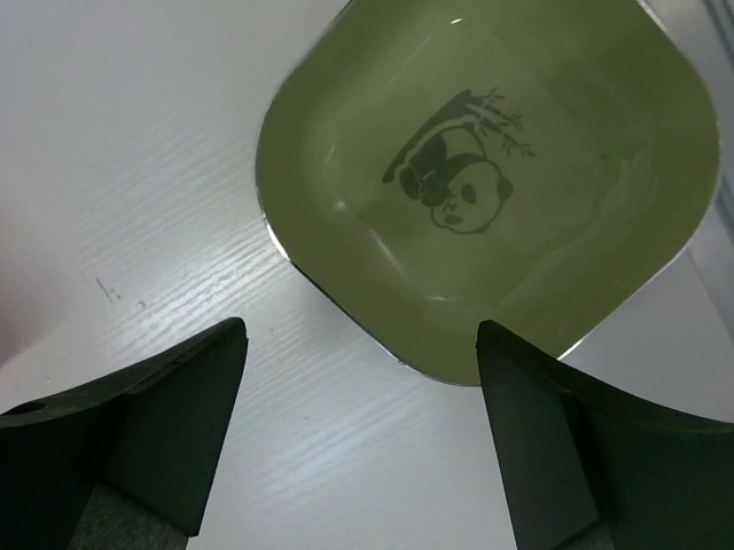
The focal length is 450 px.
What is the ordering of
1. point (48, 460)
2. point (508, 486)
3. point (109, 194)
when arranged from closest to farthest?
1. point (48, 460)
2. point (508, 486)
3. point (109, 194)

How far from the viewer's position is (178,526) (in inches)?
3.91

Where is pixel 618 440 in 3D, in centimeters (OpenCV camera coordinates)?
(3.3, 2.3, 6.1)

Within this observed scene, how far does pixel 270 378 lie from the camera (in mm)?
213

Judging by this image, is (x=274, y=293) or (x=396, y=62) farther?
(x=274, y=293)

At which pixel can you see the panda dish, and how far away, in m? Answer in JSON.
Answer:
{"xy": [482, 183], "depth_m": 0.191}

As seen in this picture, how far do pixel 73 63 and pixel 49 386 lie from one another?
15.1 cm

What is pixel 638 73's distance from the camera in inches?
6.60

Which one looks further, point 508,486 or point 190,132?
point 190,132

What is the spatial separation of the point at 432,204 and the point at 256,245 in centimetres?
8.0

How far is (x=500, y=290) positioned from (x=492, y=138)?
0.07m

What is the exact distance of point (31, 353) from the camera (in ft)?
0.70

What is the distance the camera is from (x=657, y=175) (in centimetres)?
17.2

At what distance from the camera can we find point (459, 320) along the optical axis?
0.20 m

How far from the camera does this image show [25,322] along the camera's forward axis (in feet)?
0.69

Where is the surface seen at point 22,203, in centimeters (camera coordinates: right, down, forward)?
(-15.9, -3.1, 19.9)

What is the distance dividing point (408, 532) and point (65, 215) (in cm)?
22.5

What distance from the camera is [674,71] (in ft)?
0.52
